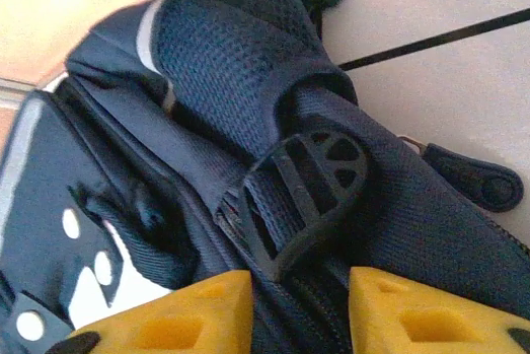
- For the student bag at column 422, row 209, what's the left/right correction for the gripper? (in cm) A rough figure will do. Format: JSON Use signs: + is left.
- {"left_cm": -3}
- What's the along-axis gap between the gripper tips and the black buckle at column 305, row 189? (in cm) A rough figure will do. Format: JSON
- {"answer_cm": 1}
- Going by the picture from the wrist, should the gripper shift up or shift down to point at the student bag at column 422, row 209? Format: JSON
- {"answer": "up"}
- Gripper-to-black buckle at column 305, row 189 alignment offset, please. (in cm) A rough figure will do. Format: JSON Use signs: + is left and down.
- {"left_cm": 0, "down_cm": -2}
